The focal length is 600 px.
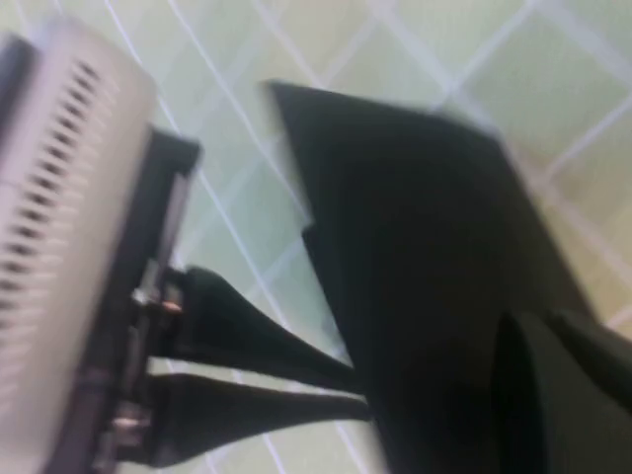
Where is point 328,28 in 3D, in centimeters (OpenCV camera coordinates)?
(0.7, -10.1, 27.5)

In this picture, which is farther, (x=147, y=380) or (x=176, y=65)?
(x=176, y=65)

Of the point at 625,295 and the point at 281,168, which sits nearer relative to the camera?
the point at 625,295

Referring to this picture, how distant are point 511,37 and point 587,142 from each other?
0.049 m

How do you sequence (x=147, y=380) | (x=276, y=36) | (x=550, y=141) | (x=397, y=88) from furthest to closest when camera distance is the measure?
(x=276, y=36)
(x=397, y=88)
(x=550, y=141)
(x=147, y=380)

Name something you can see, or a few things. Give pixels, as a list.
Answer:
- raised black lid (434, 257)

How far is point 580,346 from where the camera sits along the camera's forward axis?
0.101 m

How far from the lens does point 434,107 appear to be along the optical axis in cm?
23.4

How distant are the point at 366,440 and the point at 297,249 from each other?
0.091 m

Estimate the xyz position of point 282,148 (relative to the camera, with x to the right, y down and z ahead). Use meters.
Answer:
(-0.015, -0.049, 0.288)

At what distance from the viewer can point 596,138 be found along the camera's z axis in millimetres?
193

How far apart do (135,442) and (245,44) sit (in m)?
0.220

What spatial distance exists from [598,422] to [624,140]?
138 mm

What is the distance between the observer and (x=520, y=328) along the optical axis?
4.19 inches

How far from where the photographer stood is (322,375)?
0.184m

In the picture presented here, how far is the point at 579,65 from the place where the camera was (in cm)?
19.9

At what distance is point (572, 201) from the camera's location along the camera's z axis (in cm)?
19.6

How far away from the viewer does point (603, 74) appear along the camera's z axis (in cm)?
19.3
